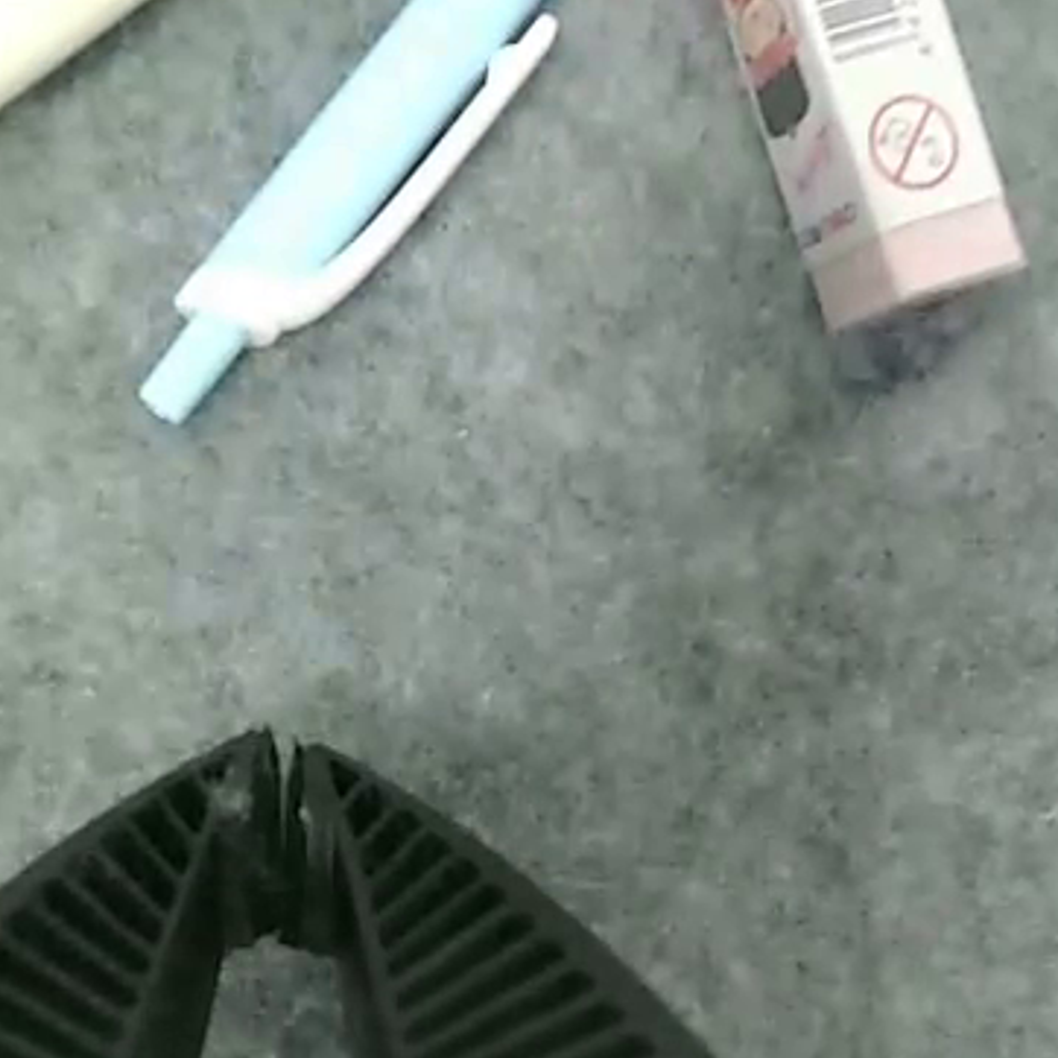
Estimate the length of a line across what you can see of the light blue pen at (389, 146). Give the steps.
Physical span ≈ 1.5 cm
Endpoints: (332, 100), (441, 188)
Span in the image = √((441 − 332)² + (188 − 100)²) = 140 px
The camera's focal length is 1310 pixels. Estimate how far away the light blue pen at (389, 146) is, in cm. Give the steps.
Depth = focal length × physical span / span in the image = 1310 × 1.5 / 140 = 14.0 cm
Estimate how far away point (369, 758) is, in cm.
13.8
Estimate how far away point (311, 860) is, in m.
0.12
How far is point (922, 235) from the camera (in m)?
0.14
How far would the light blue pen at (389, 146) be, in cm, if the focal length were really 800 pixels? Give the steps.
Depth = focal length × physical span / span in the image = 800 × 1.5 / 140 = 8.6 cm
